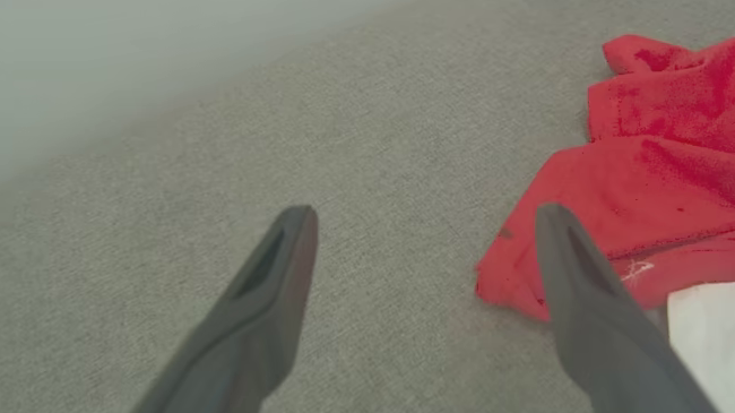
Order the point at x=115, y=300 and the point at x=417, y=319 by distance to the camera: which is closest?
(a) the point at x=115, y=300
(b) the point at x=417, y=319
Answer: b
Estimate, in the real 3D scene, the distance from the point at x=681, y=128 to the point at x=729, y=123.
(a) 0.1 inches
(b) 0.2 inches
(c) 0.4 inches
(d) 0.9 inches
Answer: d
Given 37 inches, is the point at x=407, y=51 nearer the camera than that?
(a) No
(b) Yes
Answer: b
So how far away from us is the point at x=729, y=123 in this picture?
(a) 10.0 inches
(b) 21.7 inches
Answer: a
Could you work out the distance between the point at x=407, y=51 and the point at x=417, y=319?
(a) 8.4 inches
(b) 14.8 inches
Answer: a
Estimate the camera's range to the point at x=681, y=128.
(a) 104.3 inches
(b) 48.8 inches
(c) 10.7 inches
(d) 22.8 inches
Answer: c
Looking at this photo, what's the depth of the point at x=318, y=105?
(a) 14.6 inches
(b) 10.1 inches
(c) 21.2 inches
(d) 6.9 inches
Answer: a
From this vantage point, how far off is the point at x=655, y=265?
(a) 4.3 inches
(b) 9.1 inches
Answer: b
